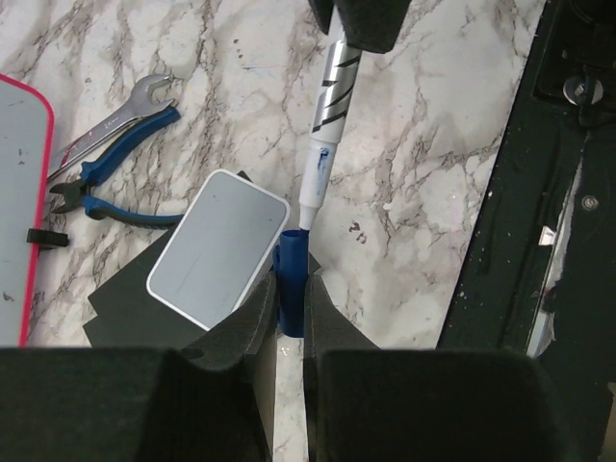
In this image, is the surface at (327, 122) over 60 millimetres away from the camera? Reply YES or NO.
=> YES
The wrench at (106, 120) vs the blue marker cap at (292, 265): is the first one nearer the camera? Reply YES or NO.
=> NO
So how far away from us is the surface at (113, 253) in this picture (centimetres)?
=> 35.4
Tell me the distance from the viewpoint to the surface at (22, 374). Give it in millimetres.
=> 33
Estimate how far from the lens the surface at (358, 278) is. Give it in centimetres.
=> 31.6
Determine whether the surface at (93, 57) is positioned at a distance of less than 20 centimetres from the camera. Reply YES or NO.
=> NO
